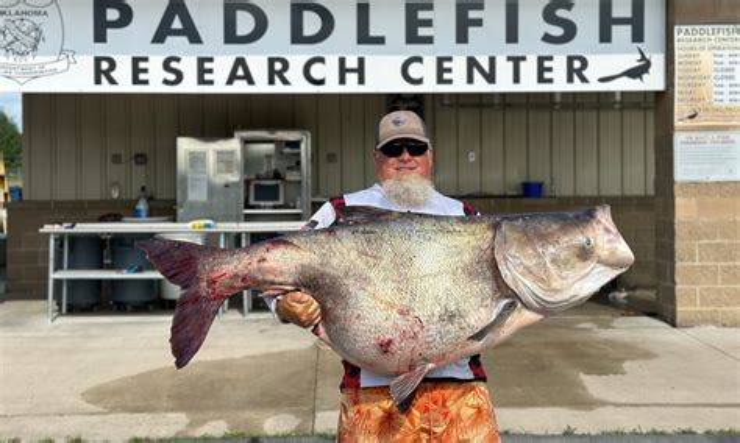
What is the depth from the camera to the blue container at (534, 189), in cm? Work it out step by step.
Edges: (521, 189), (544, 189)
Real size parallel to the image plane ≈ 32.8 cm
Size in pixels = 544 - 521 = 23 px
Focal length ≈ 790 px
Depth = focal length * real size / size in pixels = 790 * 32.8 / 23 = 1126.6 cm
